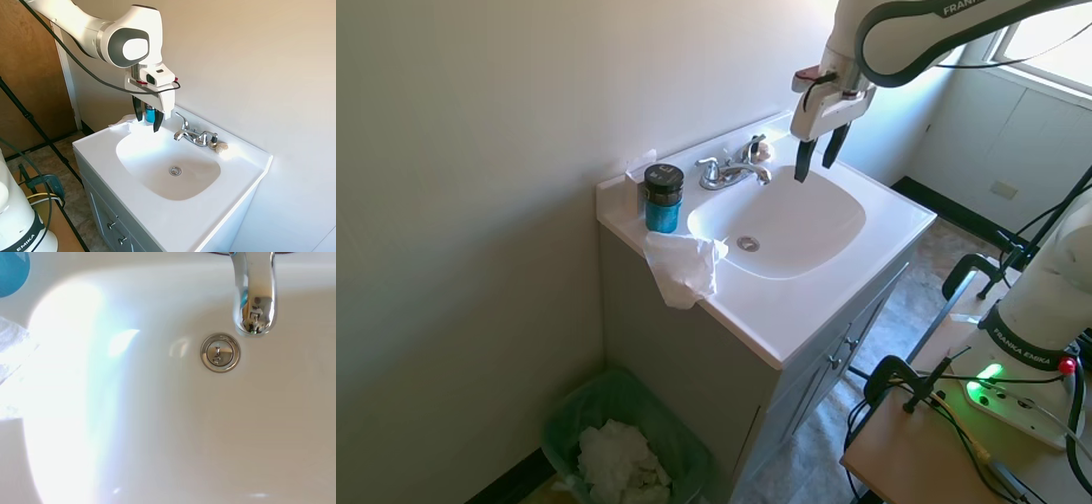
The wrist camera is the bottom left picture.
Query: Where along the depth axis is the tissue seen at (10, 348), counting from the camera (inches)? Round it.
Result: The tissue seen at (10, 348) sits about 11 inches away.
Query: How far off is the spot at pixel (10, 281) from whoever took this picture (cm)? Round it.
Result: 29 centimetres from the camera.
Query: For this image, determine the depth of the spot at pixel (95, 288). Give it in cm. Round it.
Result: Roughly 32 centimetres.
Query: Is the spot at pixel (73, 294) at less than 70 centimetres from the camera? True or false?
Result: True
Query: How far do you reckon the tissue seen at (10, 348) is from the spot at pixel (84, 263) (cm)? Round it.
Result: Somewhere around 11 centimetres.
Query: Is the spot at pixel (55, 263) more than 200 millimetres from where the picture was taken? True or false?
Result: True
